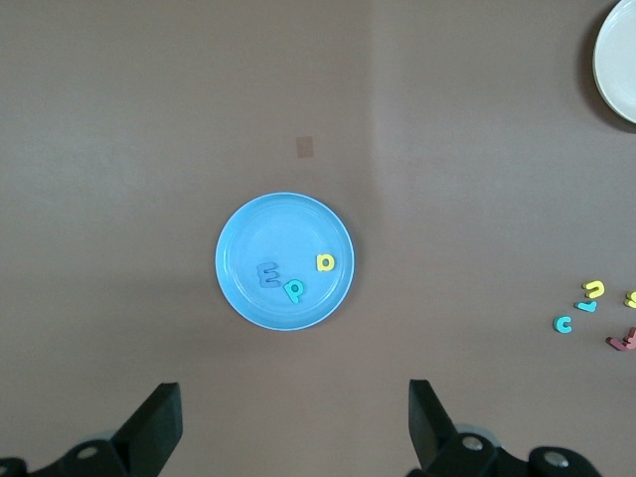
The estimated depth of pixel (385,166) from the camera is 556 mm.
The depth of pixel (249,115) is 554 mm.
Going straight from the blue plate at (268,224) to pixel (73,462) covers 467 mm.
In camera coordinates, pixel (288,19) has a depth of 542 mm.
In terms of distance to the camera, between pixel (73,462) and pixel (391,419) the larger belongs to pixel (391,419).
